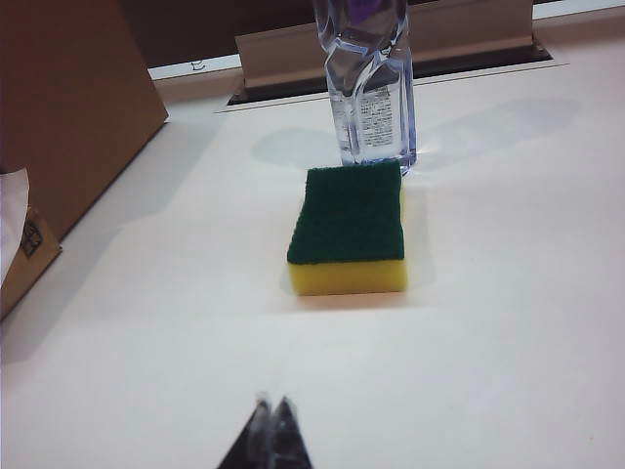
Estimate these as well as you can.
After mirroring the image top-to-bottom, is the brown cardboard box near column 40, row 248 on the right or left side?
left
Scanning the photo from top to bottom, which of the bottle near column 363, row 33 or the sponge near column 346, row 249 would you reach first?
the bottle
